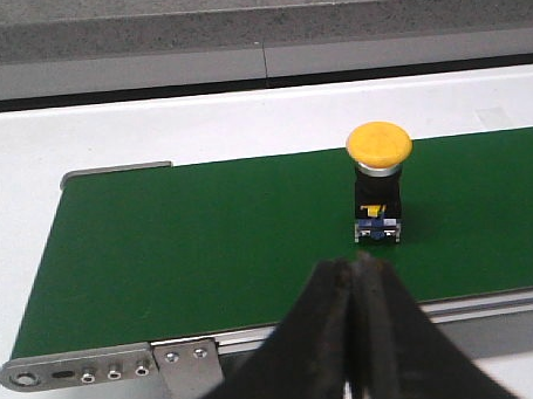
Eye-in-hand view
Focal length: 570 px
Q1. If the yellow button at column 378, row 144 were pushed a little toward the right edge of the frame, would it get farther from the centre?
A1. yes

Q2. To set a cup down right next to the yellow button at column 378, row 144, which side of the image should it go on, right or left?
A2. right

